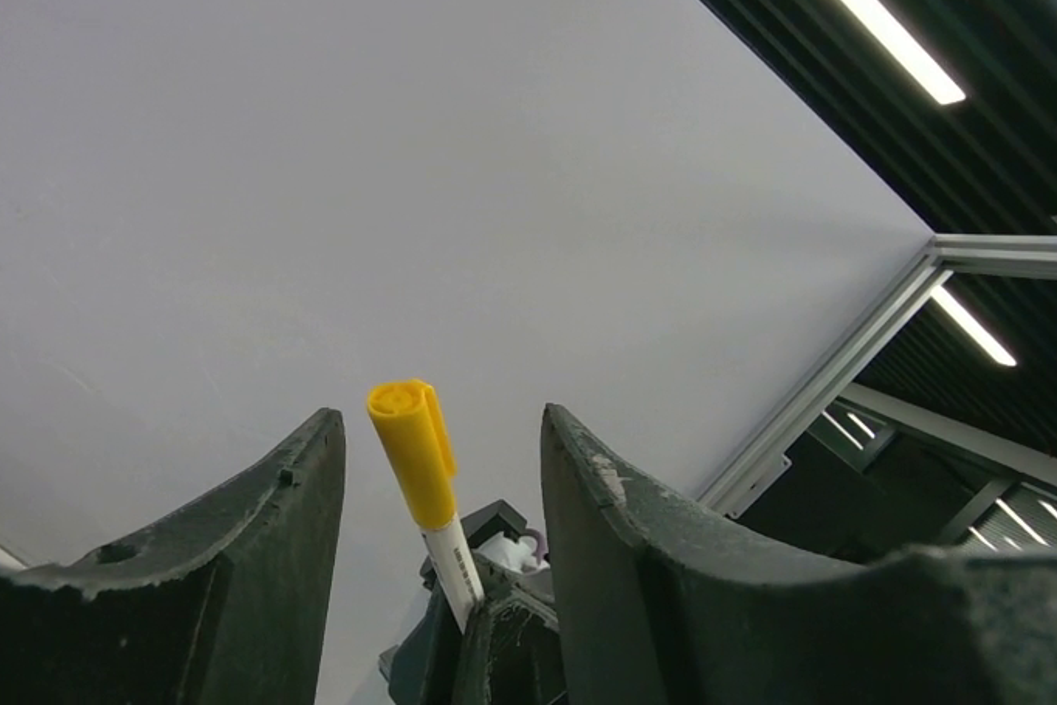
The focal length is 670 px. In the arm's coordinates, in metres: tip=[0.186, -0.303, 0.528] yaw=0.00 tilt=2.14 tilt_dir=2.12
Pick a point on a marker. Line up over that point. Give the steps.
Marker: pixel (403, 411)
Spot straight below the gripper: (399, 469)
Offset right in the image ~ -0.009 m
Offset up in the image ~ -0.018 m (measured in the arm's xy plane; from this camera angle, the point appears above the landing spot)
Image right, in the arm's axes = (cos(yaw), sin(yaw)) = (cos(0.00), sin(0.00)) = (1.000, 0.000)
Image up, in the arm's axes = (-sin(yaw), cos(yaw)) = (0.000, 1.000)
Move = offset right * image right + offset up * image up = -0.009 * (1.000, 0.000) + (-0.018) * (0.000, 1.000) = (-0.009, -0.018) m
New position = tip + move = (0.186, -0.303) + (-0.009, -0.018) = (0.177, -0.321) m
Distance to move = sqrt((-0.009)**2 + (-0.018)**2) = 0.02012 m
Lined up to begin with (within 0.02 m)? 0.02012 >= 0.02, so no
